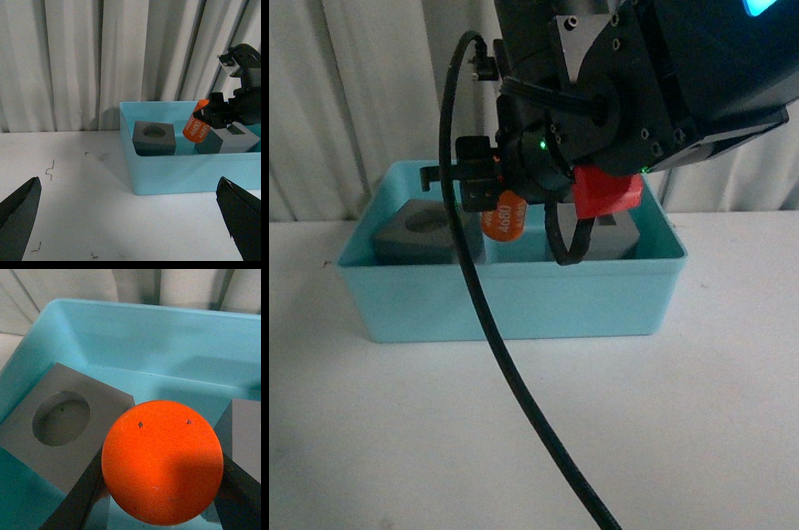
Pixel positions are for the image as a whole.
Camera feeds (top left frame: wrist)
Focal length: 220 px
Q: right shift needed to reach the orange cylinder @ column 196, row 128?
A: Yes.
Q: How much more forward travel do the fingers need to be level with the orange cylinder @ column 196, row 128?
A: 26.4 cm.
